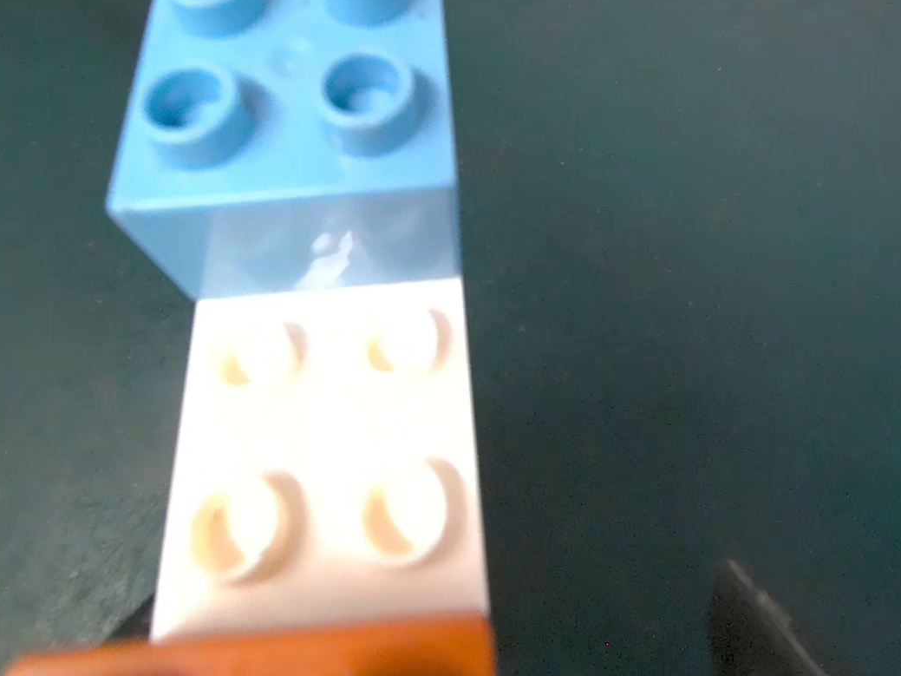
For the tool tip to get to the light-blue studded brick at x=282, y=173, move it 16 mm to the left, 70 mm up and 8 mm back.
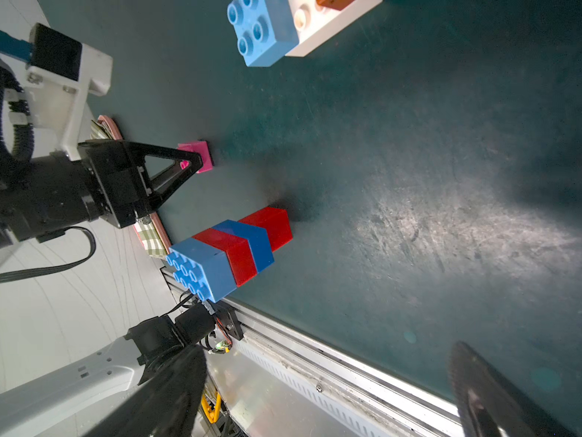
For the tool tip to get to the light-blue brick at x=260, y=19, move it 35 mm to the left, 119 mm up and 109 mm forward.
